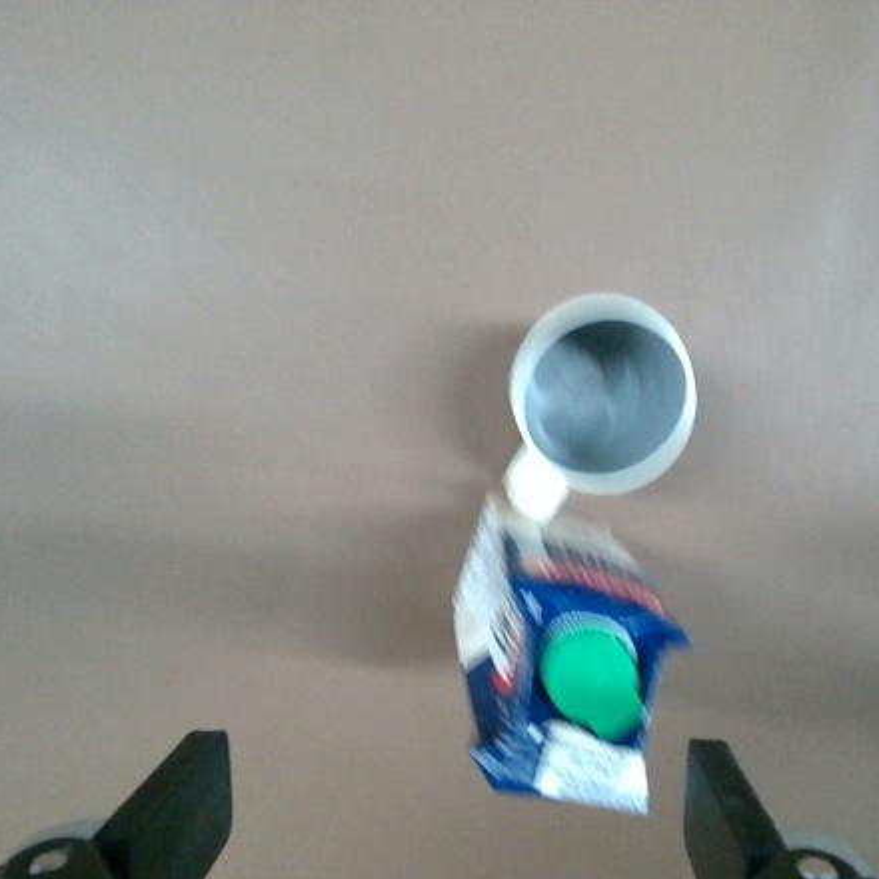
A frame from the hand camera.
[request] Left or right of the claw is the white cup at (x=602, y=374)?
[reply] Right.
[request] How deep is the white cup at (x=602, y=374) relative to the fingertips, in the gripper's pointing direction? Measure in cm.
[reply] 28.3 centimeters.
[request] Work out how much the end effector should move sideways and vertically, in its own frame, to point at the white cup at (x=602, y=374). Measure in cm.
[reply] Right: 6.3 centimeters, up: 10.2 centimeters.
